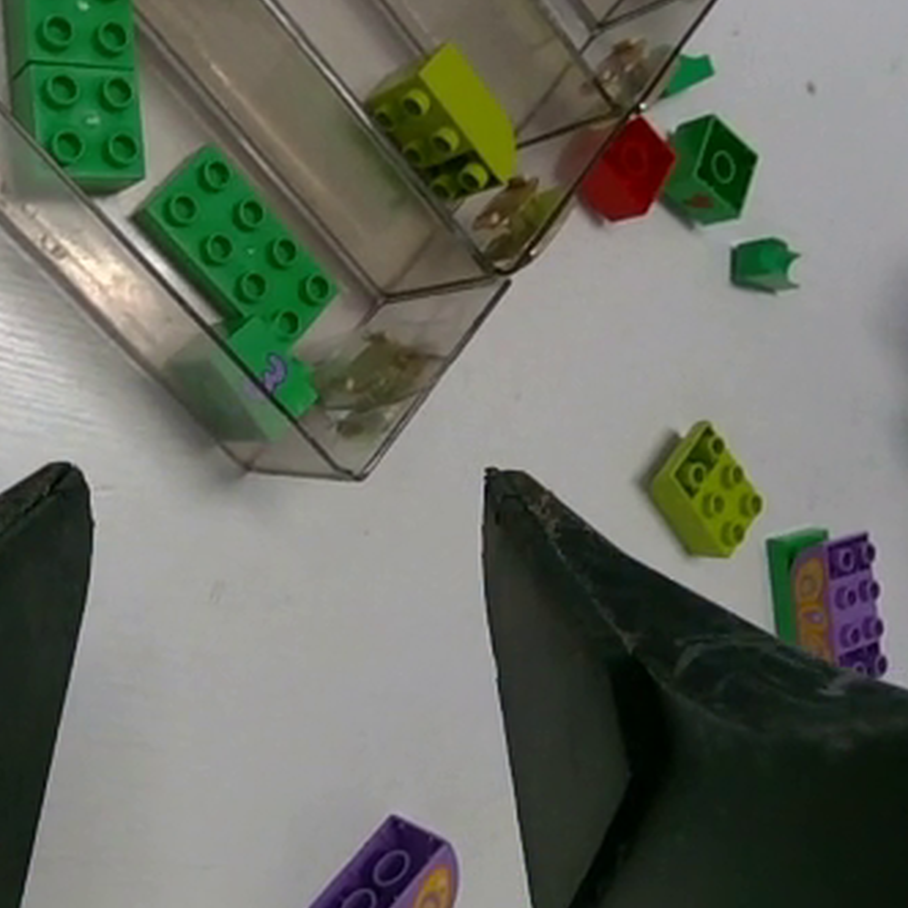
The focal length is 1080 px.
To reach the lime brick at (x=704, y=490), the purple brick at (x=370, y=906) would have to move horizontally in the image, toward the right.
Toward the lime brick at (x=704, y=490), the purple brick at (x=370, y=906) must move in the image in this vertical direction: up.
